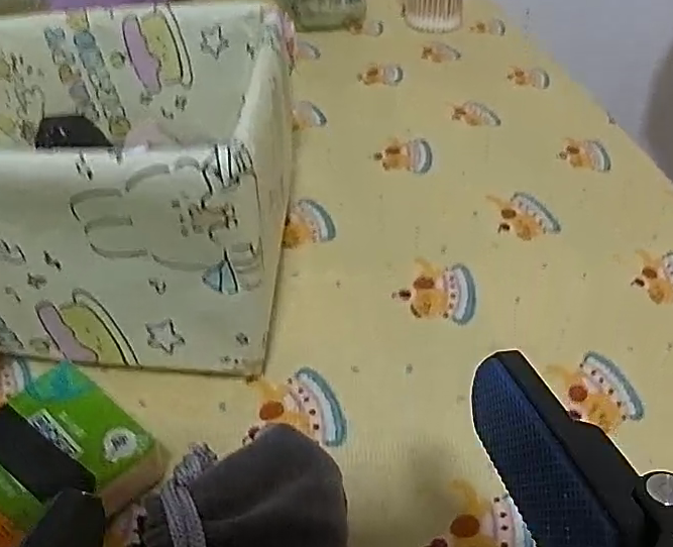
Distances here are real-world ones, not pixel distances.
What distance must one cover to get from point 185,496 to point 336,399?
8.6 centimetres

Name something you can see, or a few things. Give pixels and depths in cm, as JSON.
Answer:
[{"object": "tablecloth", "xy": [585, 217], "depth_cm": 31.7}, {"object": "fabric box", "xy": [71, 187], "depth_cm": 17.3}, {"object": "small grey pouch", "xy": [257, 531], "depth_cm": 15.1}, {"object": "green tissue pack", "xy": [40, 464], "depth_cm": 17.1}]

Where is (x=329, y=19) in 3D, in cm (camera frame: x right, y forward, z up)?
(-0.2, 52.6, 22.6)

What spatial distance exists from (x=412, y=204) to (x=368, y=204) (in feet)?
0.076

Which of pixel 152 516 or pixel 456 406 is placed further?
pixel 456 406

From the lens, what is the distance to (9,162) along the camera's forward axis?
16.8cm

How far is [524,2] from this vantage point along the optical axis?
2.138 ft

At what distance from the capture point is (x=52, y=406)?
0.619 feet

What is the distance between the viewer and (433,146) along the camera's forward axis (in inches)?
14.53

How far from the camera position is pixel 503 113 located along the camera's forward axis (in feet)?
1.332

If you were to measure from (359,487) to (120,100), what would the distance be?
0.230 m

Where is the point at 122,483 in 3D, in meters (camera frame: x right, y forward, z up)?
(-0.063, 0.177, -0.067)

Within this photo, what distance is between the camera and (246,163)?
0.176 m

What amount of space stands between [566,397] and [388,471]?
0.077 meters

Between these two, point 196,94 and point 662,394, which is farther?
point 196,94

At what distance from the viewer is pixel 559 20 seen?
0.671m

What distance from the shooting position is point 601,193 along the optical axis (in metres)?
0.336

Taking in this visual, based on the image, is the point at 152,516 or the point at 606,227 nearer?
the point at 152,516
